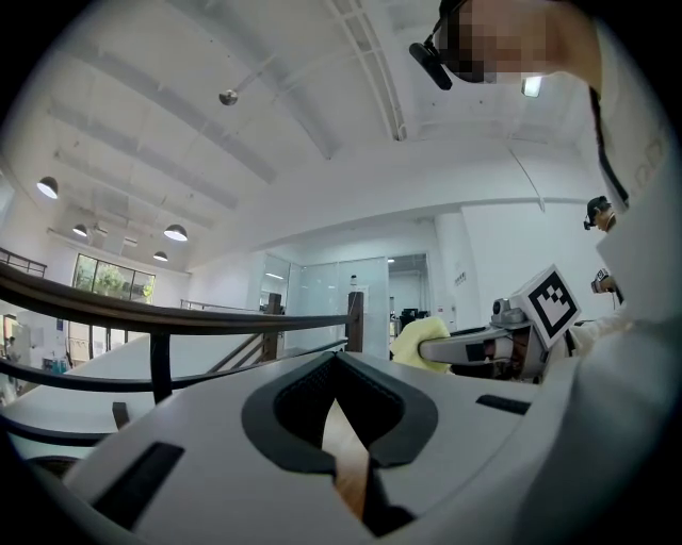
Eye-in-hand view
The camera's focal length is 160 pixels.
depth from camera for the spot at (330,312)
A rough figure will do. Its depth is about 14 ft.
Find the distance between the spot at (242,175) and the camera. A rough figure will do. The camera is 10 ft from the spot at (242,175).
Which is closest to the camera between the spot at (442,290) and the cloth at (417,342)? Should be the cloth at (417,342).
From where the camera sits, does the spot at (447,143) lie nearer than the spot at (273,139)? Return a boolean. true
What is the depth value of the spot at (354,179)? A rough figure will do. Roughly 7 ft from the viewpoint.
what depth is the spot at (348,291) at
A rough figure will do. I'd estimate 14 ft.
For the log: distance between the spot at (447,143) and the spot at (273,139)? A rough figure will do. Straight line: 10 ft.
